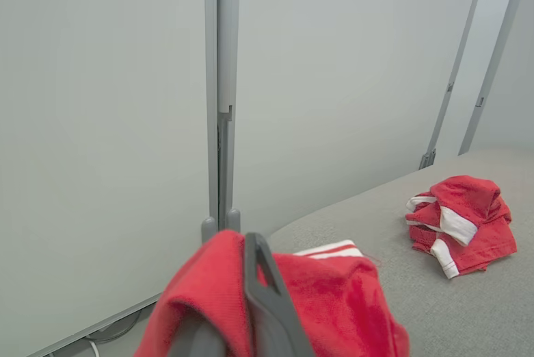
Looking at the red garment seen at (459, 212), how wide is it?
Answer: Roughly 6.1 inches.
